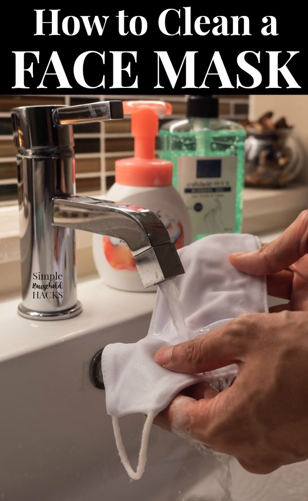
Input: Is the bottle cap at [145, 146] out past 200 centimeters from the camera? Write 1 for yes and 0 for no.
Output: 0
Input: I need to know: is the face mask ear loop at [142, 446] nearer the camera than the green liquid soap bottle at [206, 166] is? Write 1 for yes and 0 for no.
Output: 1
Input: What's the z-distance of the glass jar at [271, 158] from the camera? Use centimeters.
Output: It's 109.0 centimeters away.
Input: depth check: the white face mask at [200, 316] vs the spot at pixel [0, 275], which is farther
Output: The spot at pixel [0, 275], I'd say.
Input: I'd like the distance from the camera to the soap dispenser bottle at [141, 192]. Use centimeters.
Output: About 77.8 centimeters.
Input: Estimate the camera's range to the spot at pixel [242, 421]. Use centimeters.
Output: Looks like 58.5 centimeters.
